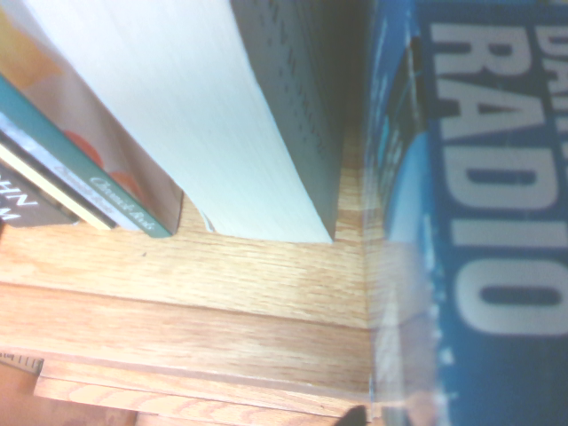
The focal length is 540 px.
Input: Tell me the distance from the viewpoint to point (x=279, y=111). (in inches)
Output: roughly 4.5in
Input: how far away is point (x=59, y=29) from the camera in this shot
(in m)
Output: roughly 0.094m
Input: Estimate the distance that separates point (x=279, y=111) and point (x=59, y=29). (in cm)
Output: roughly 4.4cm
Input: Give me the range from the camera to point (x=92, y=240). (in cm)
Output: roughly 17.8cm
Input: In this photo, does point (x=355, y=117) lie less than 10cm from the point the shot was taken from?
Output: no
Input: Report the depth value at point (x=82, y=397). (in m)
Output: roughly 0.473m
